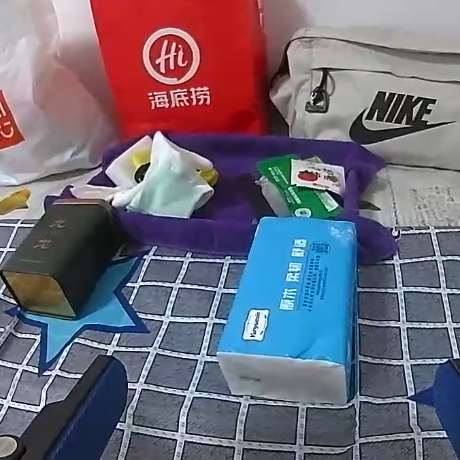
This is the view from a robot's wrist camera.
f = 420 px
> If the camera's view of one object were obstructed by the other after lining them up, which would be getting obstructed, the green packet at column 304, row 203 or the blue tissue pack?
The green packet.
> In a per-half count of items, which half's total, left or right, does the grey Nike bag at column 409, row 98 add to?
Right.
